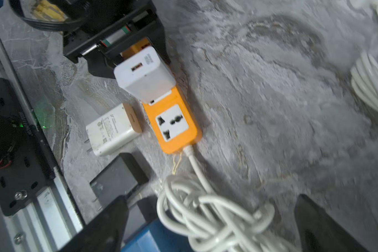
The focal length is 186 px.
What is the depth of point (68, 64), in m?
0.304
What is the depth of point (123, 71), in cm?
19.5
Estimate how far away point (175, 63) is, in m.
0.284
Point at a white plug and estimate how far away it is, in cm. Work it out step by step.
Position in the image: (144, 76)
Opposite edges: (130, 57), (159, 98)
Size in the image = √((159 − 130)² + (98 − 57)²) = 50 px
True size ≈ 5.6 cm
Depth = focal length × true size / size in the image = 186 × 5.6 / 50 = 20.8 cm
